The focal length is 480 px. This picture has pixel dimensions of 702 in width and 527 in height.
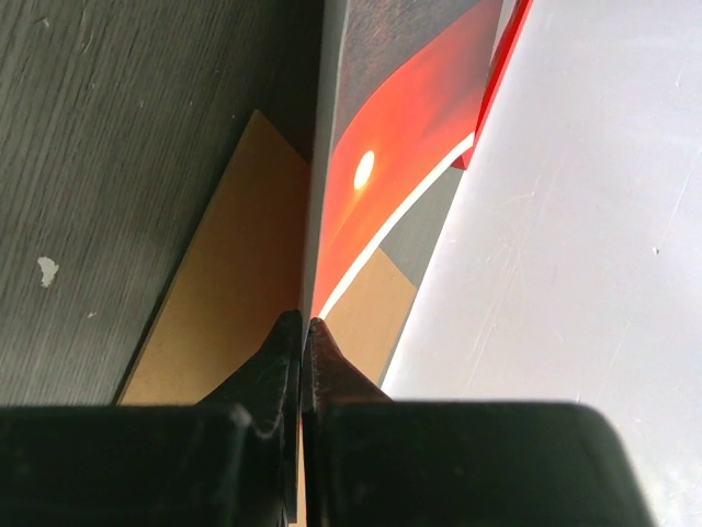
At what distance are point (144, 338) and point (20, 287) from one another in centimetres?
6.3

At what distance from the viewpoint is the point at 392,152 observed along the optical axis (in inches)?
12.64

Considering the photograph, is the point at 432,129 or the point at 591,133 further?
the point at 591,133

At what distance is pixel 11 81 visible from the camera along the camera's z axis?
0.387 ft

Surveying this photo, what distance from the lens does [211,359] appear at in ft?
0.778

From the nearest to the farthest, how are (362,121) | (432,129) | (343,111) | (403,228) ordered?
(343,111) → (362,121) → (432,129) → (403,228)

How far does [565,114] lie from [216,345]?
1.825 ft

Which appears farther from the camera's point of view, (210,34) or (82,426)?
(210,34)

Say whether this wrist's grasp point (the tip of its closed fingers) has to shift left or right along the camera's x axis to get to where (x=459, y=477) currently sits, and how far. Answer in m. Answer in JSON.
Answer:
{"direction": "right", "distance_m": 0.023}

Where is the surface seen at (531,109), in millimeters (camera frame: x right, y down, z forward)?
(231, -199, 633)

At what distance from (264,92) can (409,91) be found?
0.422 ft

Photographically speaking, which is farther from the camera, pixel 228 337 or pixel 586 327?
pixel 586 327

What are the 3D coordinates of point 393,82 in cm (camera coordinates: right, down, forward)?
(2.4, -10.7, 28.6)

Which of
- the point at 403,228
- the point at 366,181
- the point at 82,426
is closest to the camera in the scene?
the point at 82,426

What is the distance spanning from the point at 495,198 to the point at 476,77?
24.2 cm

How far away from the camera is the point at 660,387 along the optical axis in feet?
1.791

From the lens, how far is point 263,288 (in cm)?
26.1

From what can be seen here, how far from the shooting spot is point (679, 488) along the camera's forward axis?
1.733 ft

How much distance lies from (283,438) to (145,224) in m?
0.133

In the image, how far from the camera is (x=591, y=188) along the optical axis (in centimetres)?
59.7

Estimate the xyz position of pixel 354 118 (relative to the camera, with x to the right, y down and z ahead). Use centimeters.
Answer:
(0.2, -7.8, 25.7)

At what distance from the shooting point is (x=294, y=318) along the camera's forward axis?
0.454ft

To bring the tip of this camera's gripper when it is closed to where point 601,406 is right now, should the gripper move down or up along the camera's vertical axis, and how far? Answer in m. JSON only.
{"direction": "down", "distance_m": 0.144}

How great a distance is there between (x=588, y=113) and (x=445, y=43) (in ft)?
1.172

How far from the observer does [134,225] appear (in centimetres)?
17.1

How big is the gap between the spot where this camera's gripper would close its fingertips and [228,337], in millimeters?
112

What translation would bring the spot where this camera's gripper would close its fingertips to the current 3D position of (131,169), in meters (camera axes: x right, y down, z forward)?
(-0.062, -0.053, 0.013)
